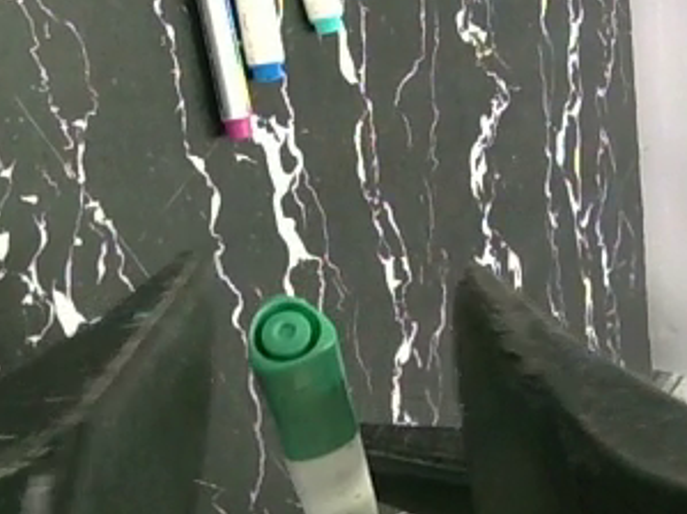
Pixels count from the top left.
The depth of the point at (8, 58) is 0.238 meters.
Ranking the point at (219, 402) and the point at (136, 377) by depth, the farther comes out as the point at (219, 402).
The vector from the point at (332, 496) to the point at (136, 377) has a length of 0.068 meters.
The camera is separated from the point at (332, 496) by 0.154 meters.
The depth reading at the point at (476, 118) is 0.456 meters.
